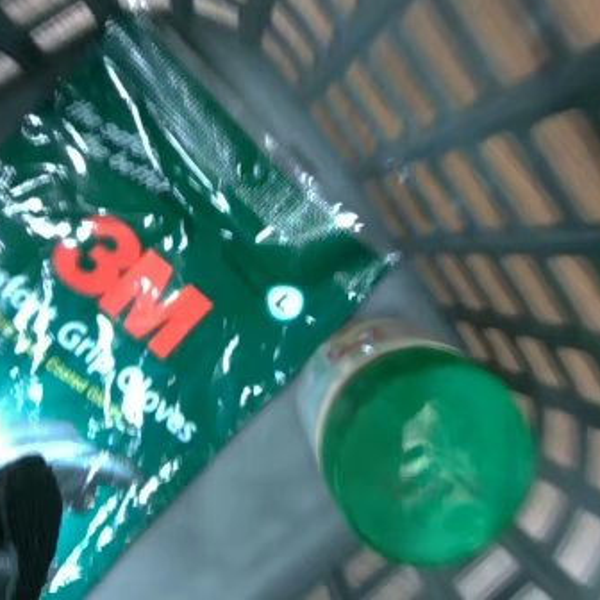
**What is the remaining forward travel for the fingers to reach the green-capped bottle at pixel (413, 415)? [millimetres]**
61 millimetres.

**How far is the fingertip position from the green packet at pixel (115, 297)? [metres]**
0.159 metres.

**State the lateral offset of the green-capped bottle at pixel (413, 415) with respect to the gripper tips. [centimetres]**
Right 1.6 centimetres.

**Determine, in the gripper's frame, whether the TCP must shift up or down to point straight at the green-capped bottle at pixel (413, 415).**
Down.

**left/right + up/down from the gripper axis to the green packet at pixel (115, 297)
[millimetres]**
Left 93 millimetres, down 31 millimetres.

